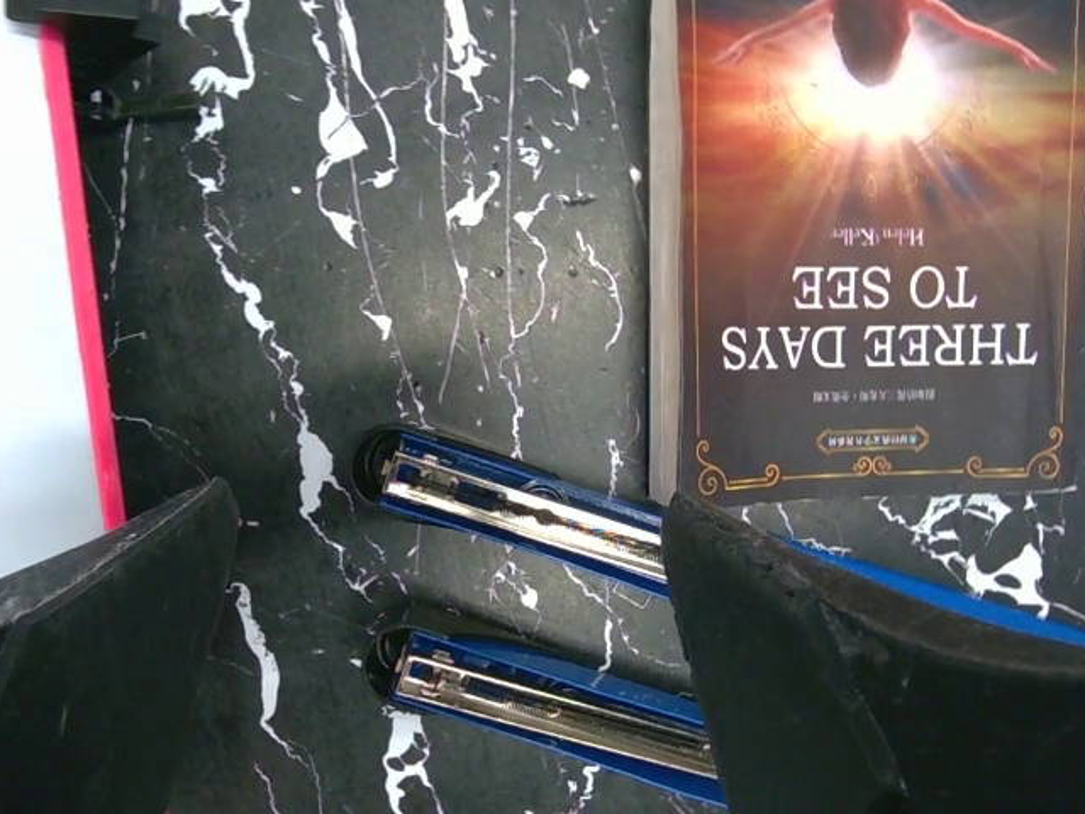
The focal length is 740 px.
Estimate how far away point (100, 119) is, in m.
0.225
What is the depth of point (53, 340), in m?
0.190
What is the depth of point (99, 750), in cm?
9.4
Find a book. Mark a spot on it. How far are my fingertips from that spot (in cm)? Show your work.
Where the fingertips would meet: pixel (442, 501), depth ≈ 14.9 cm
Book: pixel (870, 126), depth ≈ 23.1 cm
Forward = object depth - fingertip depth = 23.1 - 14.9 = 8.2 cm
Right of the fingertips ≈ 13.5 cm
Down from the fingertips ≈ -10.9 cm
Straight-line distance = sqrt(forward^2 + right^2 + down^2) = sqrt(8.2^2 + 13.5^2 + (-10.9)^2) = 19.2 cm
